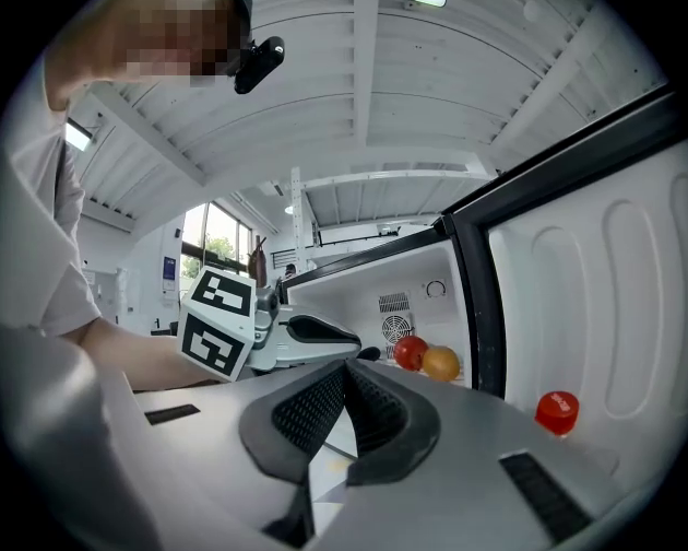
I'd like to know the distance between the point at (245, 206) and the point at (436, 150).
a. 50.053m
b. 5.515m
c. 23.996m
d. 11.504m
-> b. 5.515m
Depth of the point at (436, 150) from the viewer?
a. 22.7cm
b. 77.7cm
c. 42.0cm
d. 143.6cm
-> d. 143.6cm
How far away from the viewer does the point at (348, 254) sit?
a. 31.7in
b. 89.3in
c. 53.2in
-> a. 31.7in
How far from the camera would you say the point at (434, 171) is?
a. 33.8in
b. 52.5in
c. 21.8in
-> a. 33.8in
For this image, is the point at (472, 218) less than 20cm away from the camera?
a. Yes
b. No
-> a. Yes
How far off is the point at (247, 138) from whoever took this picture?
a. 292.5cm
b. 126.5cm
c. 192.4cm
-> b. 126.5cm
